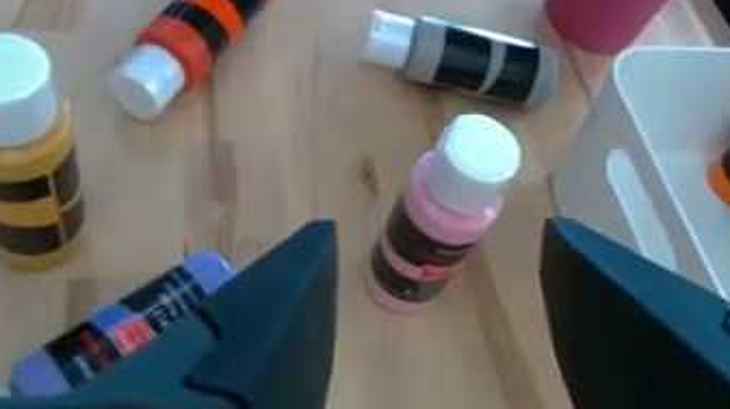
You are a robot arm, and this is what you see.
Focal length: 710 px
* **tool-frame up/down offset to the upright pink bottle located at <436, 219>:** down by 5.5 cm
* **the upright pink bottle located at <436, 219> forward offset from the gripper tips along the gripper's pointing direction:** 11.7 cm
